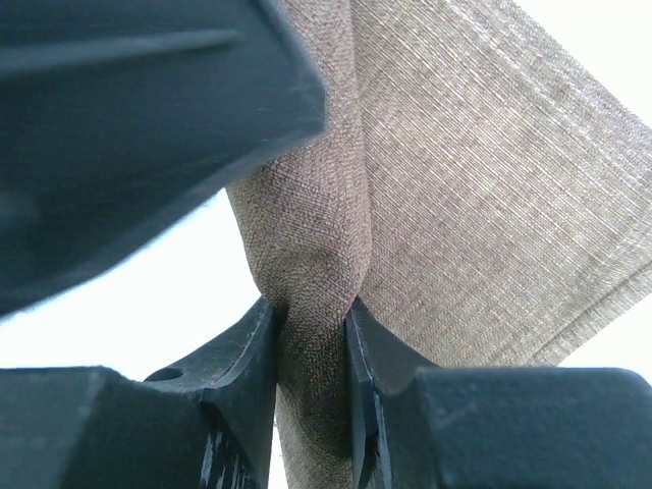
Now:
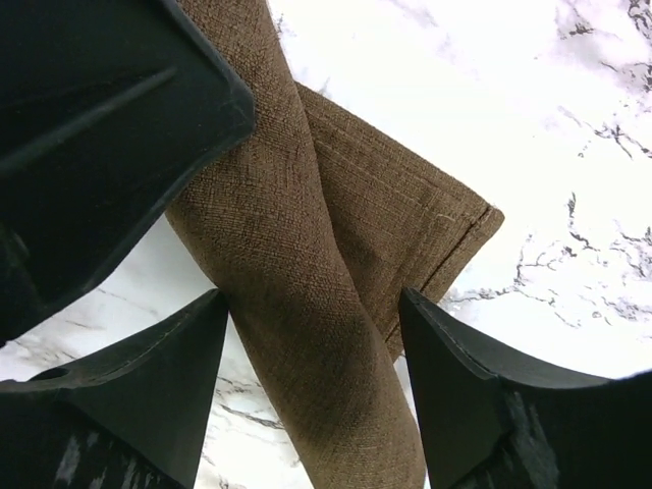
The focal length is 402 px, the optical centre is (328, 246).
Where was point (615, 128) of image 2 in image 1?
out of view
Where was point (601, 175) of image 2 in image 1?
out of view
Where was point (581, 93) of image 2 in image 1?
out of view
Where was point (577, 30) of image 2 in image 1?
out of view
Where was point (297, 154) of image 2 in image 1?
moved
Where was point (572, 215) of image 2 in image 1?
out of view
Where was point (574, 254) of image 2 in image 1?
out of view
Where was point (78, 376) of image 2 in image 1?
on the gripper
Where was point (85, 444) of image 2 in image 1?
on the gripper
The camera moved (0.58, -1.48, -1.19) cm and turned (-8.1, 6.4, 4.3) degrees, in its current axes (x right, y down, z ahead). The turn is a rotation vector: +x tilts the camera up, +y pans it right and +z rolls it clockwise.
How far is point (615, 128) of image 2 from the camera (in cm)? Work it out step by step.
In image 1: out of view, so can't triangulate
Estimated depth: about 15.0 cm
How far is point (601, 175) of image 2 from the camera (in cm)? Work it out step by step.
In image 1: out of view, so can't triangulate
Estimated depth: about 15.7 cm
